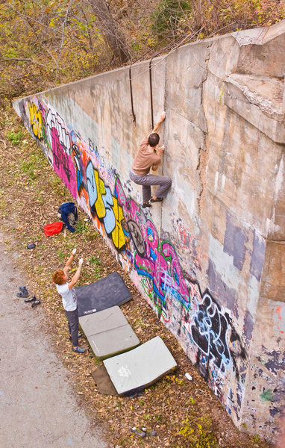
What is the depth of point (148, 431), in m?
6.129
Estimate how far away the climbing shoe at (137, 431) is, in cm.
612.5
